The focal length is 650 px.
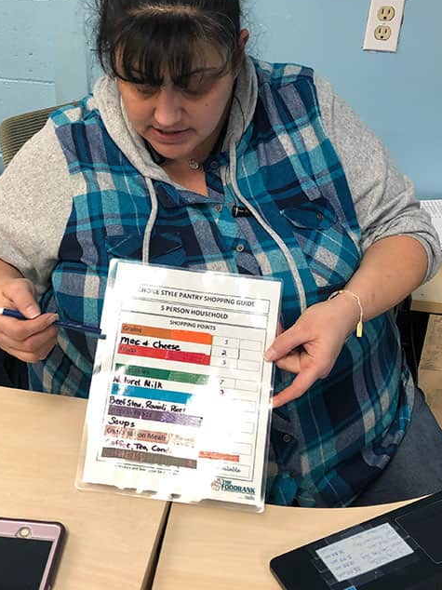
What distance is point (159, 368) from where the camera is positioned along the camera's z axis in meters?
0.79

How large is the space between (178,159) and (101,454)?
1.59 ft

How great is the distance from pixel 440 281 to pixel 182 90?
2.82 feet

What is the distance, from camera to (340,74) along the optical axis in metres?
1.70

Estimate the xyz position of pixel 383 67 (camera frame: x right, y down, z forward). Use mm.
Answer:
(412, -578, 1678)

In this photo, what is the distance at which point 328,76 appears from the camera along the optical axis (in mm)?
1715

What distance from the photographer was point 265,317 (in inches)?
31.9

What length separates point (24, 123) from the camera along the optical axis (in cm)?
147

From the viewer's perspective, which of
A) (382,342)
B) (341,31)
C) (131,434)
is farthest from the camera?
(341,31)

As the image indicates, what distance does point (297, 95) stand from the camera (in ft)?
3.61

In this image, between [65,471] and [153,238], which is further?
[153,238]

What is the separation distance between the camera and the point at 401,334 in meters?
1.62

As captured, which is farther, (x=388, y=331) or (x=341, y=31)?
(x=341, y=31)

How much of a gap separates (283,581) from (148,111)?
24.7 inches

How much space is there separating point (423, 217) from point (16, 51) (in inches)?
44.5

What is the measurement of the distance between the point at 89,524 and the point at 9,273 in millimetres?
415

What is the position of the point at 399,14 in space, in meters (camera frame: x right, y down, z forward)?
(0.43, -0.68, 1.61)

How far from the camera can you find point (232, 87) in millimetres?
1002

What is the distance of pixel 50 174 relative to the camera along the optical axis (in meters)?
0.99

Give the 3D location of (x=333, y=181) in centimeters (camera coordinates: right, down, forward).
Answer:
(18, -18, 106)

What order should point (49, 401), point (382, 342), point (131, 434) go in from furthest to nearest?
point (382, 342) > point (49, 401) > point (131, 434)

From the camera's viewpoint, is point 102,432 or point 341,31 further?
point 341,31

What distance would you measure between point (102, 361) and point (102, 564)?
0.76ft
